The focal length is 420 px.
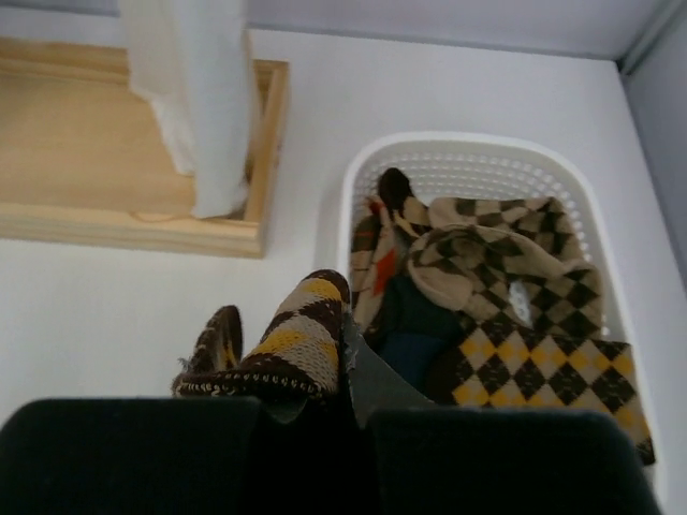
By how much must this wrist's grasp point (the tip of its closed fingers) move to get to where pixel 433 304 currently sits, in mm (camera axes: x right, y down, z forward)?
(82, 17, 216)

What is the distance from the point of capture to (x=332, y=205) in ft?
1.567

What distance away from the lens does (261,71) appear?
1.605 feet

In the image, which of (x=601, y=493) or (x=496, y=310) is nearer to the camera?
(x=601, y=493)

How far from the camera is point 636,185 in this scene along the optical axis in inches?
20.22

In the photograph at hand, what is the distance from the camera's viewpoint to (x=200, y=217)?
0.392 metres

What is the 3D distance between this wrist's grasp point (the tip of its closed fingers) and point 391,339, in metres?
0.226

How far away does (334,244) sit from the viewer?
0.456 m

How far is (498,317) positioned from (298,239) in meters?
0.217

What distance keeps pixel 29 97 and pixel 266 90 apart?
0.982 feet

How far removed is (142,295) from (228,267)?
89mm

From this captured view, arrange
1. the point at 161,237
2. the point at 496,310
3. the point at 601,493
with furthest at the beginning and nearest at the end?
1. the point at 161,237
2. the point at 496,310
3. the point at 601,493

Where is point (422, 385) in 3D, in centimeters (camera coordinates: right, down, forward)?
(6.7, 10.6, 35.7)

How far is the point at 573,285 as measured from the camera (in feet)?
1.257

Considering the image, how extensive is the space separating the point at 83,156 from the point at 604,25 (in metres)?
0.712

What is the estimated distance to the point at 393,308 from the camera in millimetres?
368

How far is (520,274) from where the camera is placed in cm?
38.5

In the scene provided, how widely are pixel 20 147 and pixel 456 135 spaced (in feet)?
1.616

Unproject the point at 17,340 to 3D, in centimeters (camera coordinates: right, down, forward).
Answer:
(-31.0, 7.6, 39.6)

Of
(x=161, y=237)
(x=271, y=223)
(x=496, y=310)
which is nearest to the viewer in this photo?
(x=496, y=310)

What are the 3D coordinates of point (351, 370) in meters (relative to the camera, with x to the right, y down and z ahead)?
(0.002, 0.024, 0.094)

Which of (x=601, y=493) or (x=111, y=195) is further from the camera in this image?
(x=111, y=195)

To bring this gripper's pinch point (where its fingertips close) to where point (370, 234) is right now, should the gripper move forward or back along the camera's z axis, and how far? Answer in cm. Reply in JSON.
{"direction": "forward", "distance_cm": 22.3}

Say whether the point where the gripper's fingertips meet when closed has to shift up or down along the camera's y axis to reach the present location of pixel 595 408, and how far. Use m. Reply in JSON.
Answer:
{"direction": "down", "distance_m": 0.092}

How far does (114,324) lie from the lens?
40.7cm

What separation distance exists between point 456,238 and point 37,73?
0.549 metres

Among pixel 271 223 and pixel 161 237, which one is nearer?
pixel 161 237
